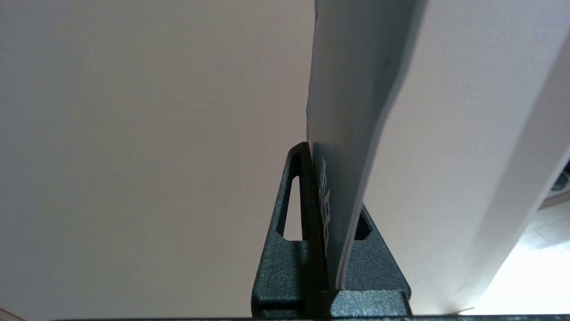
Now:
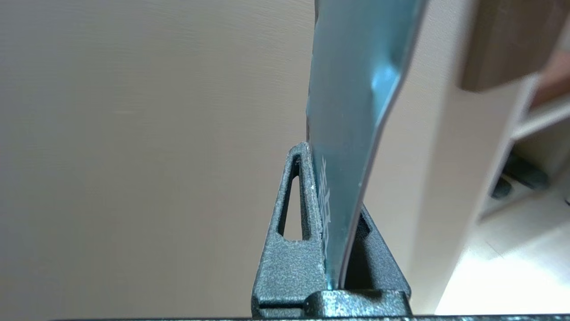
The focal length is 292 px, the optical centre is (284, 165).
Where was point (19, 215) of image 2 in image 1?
[223, 39]
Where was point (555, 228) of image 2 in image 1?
out of view
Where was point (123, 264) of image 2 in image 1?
[272, 122]
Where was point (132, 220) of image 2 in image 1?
[298, 69]
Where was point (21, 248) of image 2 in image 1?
[209, 80]
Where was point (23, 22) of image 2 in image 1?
out of view
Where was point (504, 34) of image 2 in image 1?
out of view
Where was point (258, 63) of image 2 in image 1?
out of view
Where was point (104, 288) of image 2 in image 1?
[247, 148]
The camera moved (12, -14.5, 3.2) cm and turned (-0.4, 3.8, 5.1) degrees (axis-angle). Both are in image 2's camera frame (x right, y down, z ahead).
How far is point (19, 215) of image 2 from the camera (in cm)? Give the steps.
Match in image 1: (223, 39)
Lens distortion: small
Corrected for the turn = (223, 39) rotated by (0.4, -3.8, -5.1) degrees = (191, 41)
Shift in y = 41 - 215 = -174 px
Pixels from centre = 41 - 165 = -124 px
Depth = (focal length * move down - pixels from centre * move ahead) / shift = (292 * (-14.5) - (-124) * 3.2) / (-174) = (-4234 - (-396.8)) / (-174) = -3837.2 / (-174) = 22.1 cm
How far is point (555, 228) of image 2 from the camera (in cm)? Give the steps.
Match in image 1: out of view, so can't triangulate
Estimated depth ~ 98.2 cm
